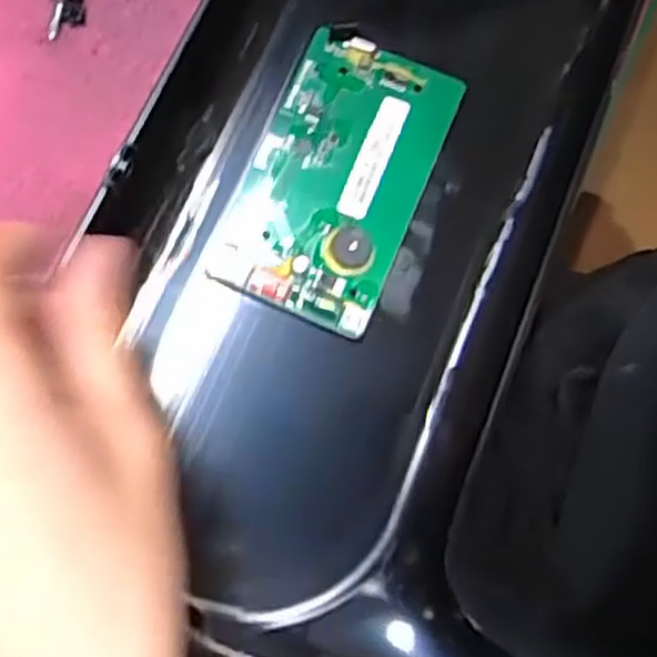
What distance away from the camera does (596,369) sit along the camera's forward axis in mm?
497

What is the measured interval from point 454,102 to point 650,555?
24.6 centimetres

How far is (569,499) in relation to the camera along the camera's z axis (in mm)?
463

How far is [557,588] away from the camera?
433 mm

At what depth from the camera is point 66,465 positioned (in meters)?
0.171

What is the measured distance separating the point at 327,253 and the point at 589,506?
0.235 m

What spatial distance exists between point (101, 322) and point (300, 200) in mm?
113

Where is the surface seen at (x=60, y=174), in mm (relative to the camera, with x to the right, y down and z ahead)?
(-100, -57, 305)

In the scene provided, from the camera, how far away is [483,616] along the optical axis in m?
0.423

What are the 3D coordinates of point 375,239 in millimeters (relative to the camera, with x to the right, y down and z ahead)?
(16, -32, 303)

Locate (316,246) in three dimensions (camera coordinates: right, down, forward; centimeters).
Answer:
(-0.5, -2.9, 30.0)

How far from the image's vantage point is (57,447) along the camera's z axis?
6.70 inches

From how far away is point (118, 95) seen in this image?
31.2 centimetres

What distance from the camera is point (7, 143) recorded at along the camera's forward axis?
0.306 metres

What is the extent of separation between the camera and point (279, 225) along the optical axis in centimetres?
30.0
